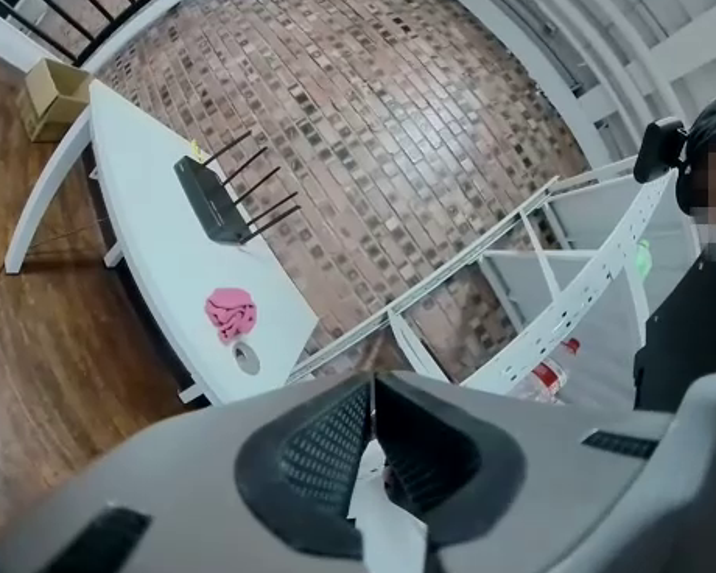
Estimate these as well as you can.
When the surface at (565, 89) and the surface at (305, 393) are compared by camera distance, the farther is the surface at (565, 89).
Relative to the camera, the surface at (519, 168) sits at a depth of 87 centimetres.
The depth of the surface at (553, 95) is 79 centimetres.
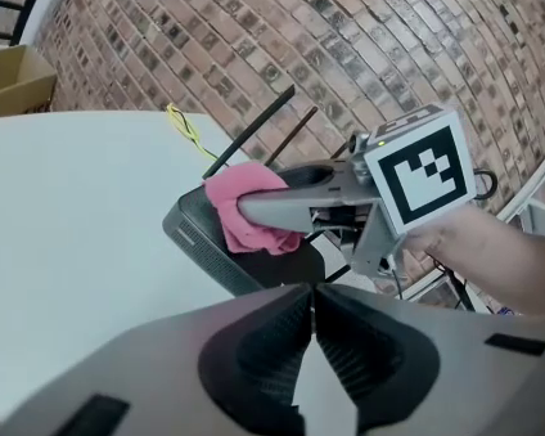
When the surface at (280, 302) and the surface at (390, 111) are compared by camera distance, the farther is the surface at (390, 111).
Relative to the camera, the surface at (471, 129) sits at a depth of 37 centimetres.
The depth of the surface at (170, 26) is 43 centimetres.
